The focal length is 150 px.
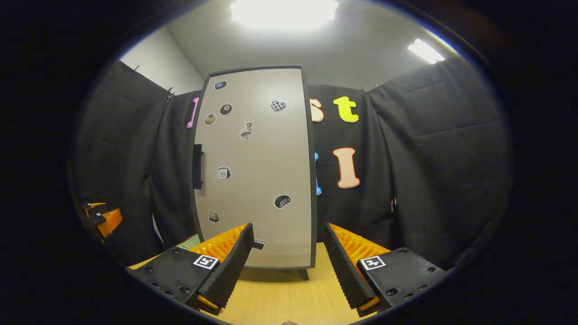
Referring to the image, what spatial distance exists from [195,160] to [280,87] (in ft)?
1.178

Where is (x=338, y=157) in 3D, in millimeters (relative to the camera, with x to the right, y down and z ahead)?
(354, -68, 1010)

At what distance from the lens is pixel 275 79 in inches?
15.87

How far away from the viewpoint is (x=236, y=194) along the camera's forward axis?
378 mm

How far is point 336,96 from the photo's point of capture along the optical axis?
3.363 ft

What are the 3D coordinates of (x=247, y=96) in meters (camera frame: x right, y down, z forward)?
(-0.134, -0.250, 0.398)

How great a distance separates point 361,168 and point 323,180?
0.975 feet

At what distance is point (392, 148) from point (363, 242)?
2.801 ft

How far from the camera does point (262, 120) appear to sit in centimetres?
39.2

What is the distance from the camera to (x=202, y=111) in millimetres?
392

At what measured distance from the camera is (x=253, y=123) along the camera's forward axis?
39.2cm

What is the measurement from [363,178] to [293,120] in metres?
0.740

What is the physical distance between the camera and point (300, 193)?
14.88 inches

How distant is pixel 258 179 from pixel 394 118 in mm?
902

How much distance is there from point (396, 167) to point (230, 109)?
880 millimetres

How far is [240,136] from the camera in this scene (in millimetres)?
389

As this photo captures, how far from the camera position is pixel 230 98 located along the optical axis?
397 millimetres

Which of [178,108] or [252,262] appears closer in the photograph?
[252,262]

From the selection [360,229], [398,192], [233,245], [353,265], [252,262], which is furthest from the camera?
[360,229]

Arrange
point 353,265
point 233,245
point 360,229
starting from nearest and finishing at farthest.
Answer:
point 353,265 → point 233,245 → point 360,229

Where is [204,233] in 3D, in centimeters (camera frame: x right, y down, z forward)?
(-27.8, 24.9, 36.7)

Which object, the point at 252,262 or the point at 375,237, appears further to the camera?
the point at 375,237

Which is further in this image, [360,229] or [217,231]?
[360,229]
